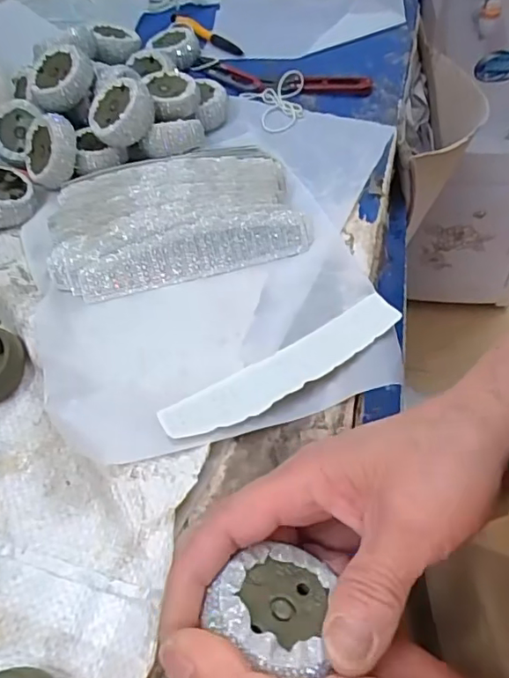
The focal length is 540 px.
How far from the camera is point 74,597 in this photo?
0.266 m

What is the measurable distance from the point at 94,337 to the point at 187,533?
0.142 metres

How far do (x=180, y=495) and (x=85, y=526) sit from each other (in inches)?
2.14

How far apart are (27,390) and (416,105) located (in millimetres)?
560

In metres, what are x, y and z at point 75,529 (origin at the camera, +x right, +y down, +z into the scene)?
(-0.094, 0.100, 0.285)

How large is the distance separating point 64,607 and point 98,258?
0.222 meters

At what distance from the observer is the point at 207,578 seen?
196mm

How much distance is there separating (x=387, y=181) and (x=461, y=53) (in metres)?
0.480

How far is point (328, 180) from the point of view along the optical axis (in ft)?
1.415

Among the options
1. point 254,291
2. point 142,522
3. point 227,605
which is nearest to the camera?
point 227,605

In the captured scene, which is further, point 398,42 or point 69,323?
point 398,42

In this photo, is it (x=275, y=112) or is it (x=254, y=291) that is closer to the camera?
(x=254, y=291)

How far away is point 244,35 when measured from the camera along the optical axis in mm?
646

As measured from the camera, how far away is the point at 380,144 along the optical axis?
45.9 centimetres

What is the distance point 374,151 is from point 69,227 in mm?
252

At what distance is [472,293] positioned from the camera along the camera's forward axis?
114.2 centimetres

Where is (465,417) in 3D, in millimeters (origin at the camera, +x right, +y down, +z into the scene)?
(80, 30, 206)

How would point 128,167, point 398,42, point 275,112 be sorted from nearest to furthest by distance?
point 128,167, point 275,112, point 398,42

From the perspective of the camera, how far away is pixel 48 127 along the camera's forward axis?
0.418m

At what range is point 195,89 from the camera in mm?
458

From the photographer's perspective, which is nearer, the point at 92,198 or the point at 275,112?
the point at 92,198

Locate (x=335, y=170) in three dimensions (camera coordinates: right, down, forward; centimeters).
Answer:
(6.5, -13.5, 43.6)

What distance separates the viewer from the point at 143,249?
38.4 cm
